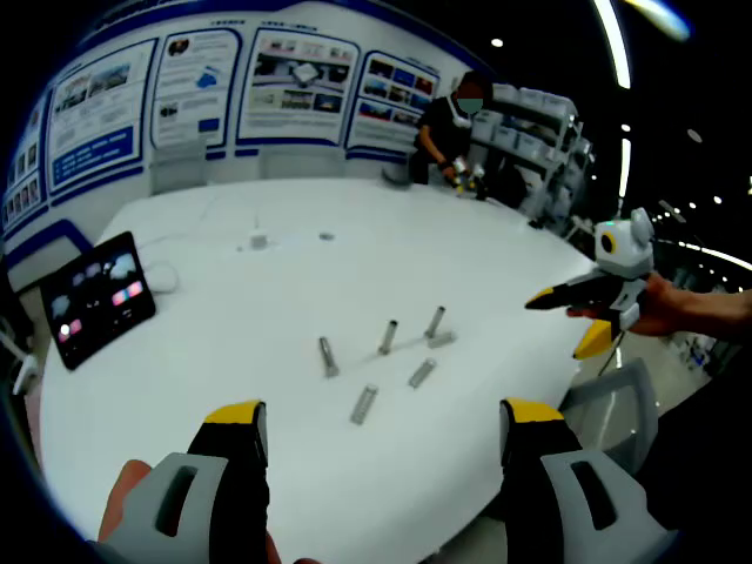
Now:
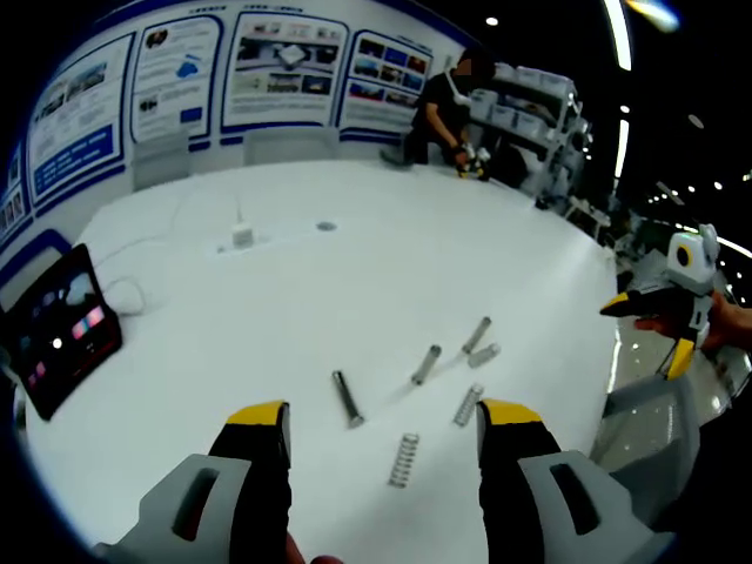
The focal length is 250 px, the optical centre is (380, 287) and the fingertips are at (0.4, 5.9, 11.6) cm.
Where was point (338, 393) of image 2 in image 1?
[321, 352]
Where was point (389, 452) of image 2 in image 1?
[353, 397]
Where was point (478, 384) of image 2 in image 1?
[432, 359]
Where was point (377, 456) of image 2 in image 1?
[344, 400]
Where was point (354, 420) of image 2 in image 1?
[330, 370]
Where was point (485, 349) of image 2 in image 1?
[444, 335]
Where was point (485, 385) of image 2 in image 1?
[438, 361]
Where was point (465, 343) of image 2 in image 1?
[427, 329]
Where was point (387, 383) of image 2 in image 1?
[359, 350]
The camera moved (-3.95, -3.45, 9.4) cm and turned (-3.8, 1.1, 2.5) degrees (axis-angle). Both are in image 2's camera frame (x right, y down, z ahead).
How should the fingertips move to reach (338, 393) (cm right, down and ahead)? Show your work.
Same point in image 1: (321, 352)
Lens distortion: small
Without the rotation = (321, 352) rotated by (3.8, -1.1, -2.5) degrees = (319, 337)
Parallax in y = 337 - 393 = -56 px
Pixels from centre = 337 - 287 = 50 px
Depth = (focal length * move down - pixels from centre * move ahead) / parallax = (250 * (-3.45) - 50 * 9.4) / (-56) = (-862.5 - 470) / (-56) = -1332.5 / (-56) = 23.8 cm
Right of the camera ~ -4.3 cm
Down from the camera ~ 10.8 cm
From the fingertips = (right, down, depth) - fingertips = (-4.3, 10.8, 23.8) - (0.4, 5.9, 11.6) = (-4.7, 4.9, 12.2) cm
Would the fingertips close on that exact spot? no
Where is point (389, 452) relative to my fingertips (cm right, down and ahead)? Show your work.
Same point in image 1: (353, 397)
Lens distortion: too large to triangulate
Depth ~ 19.0 cm
Right of the camera ~ 0.9 cm
Down from the camera ~ 14.9 cm
From the fingertips = (right, down, depth) - fingertips = (0.9, 14.9, 19.0) - (0.4, 5.9, 11.6) = (0.5, 9.0, 7.4) cm
Would the fingertips close on that exact spot? no
